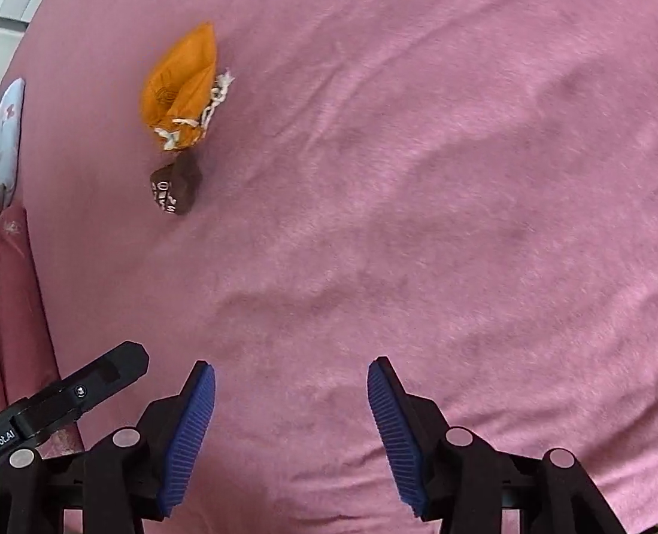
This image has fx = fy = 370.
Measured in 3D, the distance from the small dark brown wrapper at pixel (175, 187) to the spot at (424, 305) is 9 inches.
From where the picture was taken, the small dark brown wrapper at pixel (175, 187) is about 12 inches away.
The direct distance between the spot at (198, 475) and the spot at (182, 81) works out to 17 inches.
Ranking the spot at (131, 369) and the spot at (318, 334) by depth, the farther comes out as the spot at (318, 334).
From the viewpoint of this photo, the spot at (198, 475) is 14 inches away.
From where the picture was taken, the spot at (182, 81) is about 12 inches away.
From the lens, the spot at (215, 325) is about 13 inches away.
